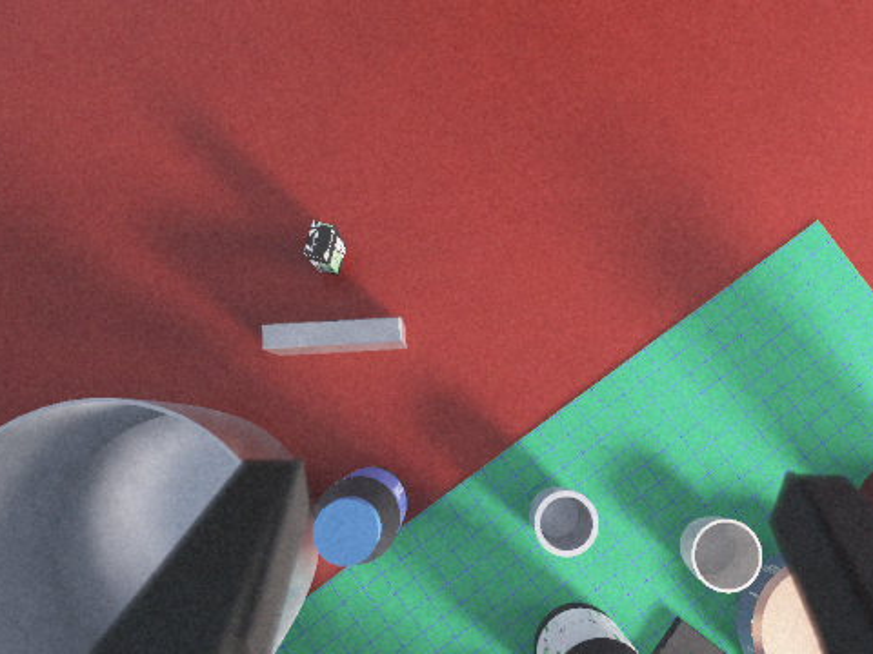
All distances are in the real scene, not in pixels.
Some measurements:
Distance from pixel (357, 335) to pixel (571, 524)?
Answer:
17.7 centimeters
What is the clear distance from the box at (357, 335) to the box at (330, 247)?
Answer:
3.5 centimeters
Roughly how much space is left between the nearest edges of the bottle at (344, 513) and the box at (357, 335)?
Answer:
7.3 centimeters
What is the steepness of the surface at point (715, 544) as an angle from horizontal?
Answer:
0°
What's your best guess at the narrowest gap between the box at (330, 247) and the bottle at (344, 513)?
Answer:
12.4 centimeters
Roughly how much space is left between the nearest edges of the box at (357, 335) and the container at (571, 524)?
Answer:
12.2 centimeters
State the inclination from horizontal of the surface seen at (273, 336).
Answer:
1°
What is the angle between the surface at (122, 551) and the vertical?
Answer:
90°
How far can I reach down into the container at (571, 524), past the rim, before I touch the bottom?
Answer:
4.0 centimeters
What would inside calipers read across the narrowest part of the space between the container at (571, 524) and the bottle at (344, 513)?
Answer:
7.4 centimeters
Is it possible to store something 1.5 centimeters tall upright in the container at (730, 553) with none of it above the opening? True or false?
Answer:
true
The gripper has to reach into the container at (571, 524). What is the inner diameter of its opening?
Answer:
3.0 centimeters
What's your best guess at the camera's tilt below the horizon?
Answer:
83°
